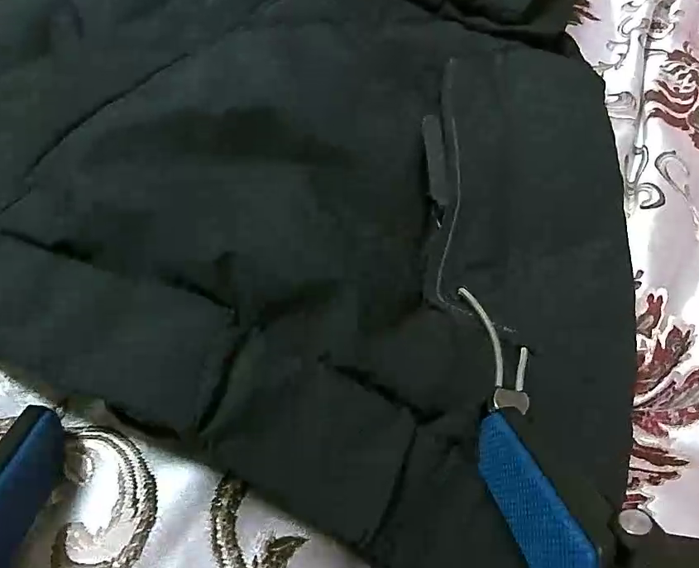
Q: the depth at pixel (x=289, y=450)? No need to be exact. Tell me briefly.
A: Roughly 105 mm.
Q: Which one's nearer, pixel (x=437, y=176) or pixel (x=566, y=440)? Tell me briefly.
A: Pixel (x=566, y=440), I think.
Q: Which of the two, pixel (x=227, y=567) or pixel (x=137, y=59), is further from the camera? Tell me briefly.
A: Pixel (x=137, y=59), by depth.
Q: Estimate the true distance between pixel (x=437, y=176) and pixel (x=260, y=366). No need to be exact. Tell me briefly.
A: Straight line: 107 mm.
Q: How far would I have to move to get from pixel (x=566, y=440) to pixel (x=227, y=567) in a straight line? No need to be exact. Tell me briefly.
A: About 100 mm, straight-line.
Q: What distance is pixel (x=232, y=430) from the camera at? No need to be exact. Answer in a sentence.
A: I'd estimate 103 mm.
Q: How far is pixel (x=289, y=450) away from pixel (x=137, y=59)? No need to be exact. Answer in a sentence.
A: It's about 208 mm.
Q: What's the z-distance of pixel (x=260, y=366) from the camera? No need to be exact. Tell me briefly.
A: Around 115 mm.
